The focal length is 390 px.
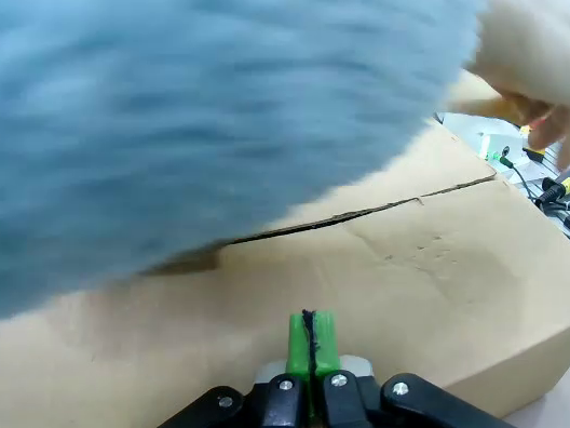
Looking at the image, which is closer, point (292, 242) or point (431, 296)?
point (431, 296)

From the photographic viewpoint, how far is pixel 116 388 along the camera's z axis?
145 mm

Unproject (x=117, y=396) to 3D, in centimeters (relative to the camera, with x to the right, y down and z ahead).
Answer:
(-7.0, 7.6, 14.1)

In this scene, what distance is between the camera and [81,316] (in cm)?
17.9

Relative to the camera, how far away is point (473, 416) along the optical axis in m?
0.08

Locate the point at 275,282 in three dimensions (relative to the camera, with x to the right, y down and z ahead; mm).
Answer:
(-5, 34, 193)

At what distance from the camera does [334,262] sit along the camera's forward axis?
20.2 centimetres

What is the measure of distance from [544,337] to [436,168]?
156 millimetres

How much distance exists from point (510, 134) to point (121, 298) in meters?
0.76

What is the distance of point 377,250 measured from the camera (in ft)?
0.68

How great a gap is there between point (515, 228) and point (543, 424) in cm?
14.1

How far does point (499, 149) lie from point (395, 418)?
0.73m

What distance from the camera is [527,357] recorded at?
15.2 cm

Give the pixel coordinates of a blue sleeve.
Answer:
(189, 102)

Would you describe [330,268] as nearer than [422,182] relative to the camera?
Yes

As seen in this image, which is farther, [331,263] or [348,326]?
[331,263]

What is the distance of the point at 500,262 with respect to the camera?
0.624ft

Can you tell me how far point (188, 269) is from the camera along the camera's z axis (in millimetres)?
204
